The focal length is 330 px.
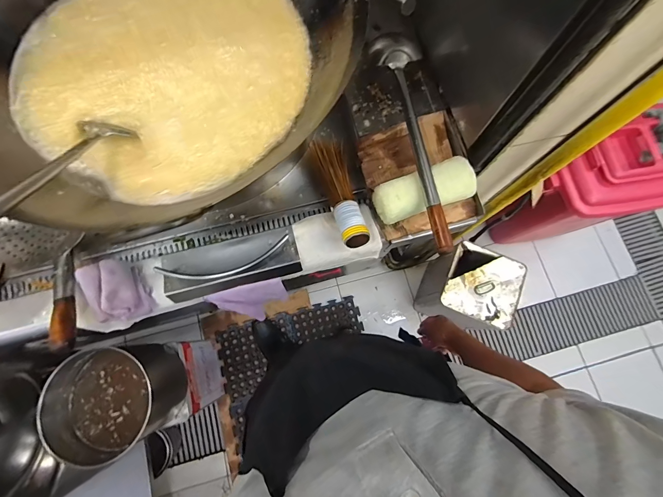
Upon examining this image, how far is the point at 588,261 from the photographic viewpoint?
1.451 metres

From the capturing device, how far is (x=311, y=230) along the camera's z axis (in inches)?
25.31

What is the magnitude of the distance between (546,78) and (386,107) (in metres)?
0.335

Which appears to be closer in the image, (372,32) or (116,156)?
(116,156)

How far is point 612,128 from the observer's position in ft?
1.479

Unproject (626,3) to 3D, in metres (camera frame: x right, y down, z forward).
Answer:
(0.291, -0.242, 0.322)

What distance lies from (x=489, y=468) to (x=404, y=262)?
1208 mm

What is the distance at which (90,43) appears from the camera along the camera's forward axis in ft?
1.875

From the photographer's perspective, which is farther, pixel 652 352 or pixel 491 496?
pixel 652 352

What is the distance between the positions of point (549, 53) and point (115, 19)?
707mm

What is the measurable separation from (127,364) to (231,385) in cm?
51.5

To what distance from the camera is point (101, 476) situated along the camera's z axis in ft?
3.480

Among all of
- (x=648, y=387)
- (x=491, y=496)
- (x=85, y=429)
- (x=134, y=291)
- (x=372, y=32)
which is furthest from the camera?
(x=648, y=387)

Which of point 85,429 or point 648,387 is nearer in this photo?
point 85,429

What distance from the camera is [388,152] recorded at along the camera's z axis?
27.06 inches

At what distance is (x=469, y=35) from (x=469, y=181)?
0.260 meters

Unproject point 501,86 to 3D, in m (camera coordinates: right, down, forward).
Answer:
(0.299, -0.284, 0.573)

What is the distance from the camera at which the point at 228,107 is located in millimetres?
553

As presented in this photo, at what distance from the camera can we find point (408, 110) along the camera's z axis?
623 mm

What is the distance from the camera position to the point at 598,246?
144.5 centimetres

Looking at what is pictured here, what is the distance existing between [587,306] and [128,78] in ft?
5.869

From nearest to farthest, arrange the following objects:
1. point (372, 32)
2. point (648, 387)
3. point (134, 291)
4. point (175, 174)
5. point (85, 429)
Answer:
1. point (175, 174)
2. point (134, 291)
3. point (372, 32)
4. point (85, 429)
5. point (648, 387)

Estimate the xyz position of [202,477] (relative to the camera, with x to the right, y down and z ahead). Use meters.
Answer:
(-0.535, 0.949, 1.353)
